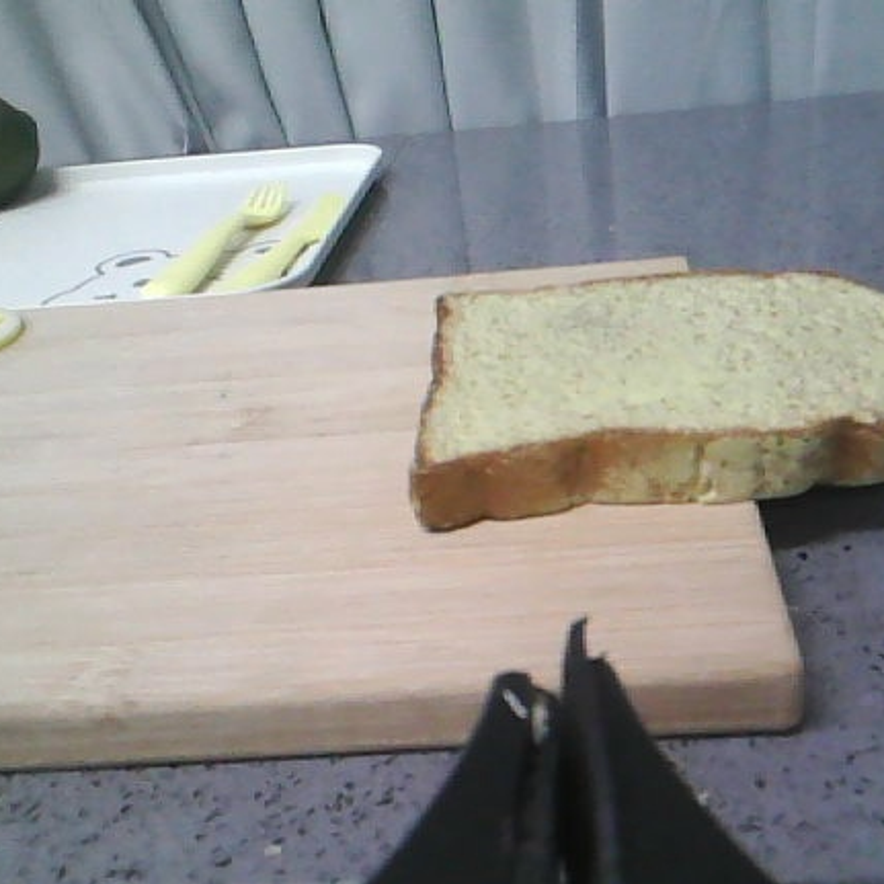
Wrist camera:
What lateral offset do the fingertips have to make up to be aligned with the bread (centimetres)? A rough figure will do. 3 to the right
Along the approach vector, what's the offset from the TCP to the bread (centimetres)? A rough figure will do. 16
